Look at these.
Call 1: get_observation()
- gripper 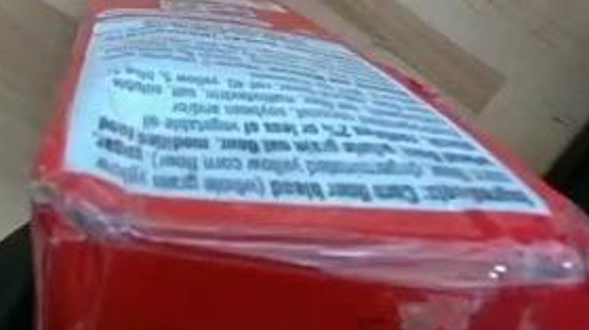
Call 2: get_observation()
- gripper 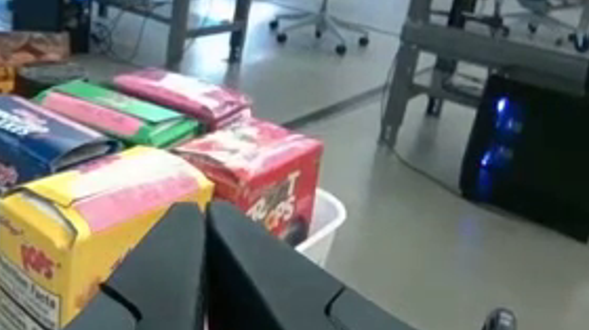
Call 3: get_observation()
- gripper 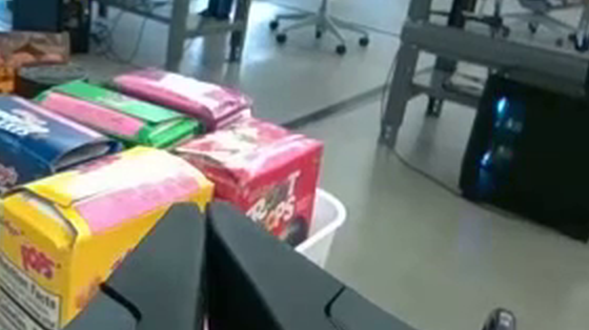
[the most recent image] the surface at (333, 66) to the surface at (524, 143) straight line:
119.9 centimeters
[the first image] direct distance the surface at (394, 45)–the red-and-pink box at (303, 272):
12.4 centimeters
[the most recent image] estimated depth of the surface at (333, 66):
314.1 centimeters
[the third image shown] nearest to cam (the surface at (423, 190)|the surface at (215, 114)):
The surface at (215, 114)
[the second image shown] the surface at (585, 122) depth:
203.7 centimeters
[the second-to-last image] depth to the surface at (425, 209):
214.1 centimeters
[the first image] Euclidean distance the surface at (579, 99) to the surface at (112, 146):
15.1 centimeters
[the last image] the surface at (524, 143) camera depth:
210.9 centimeters
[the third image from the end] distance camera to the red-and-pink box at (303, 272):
5.3 centimeters
